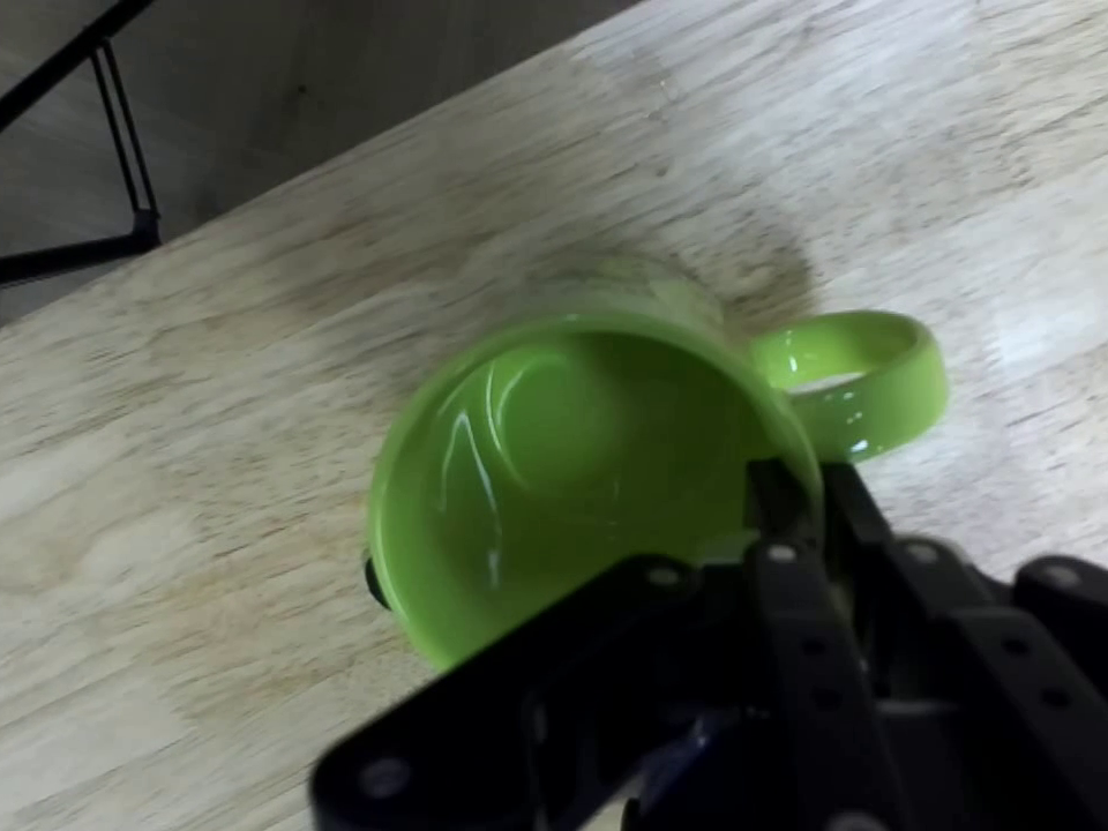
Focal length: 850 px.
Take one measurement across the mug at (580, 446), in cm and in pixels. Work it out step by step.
True size ≈ 13.2 cm
Edge pixels: (367, 527), (913, 320)
Apparent size = √((913 - 367)² + (527 - 320)²) = 584 px
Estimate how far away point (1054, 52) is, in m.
0.22
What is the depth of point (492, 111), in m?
0.23
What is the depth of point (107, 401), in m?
0.25
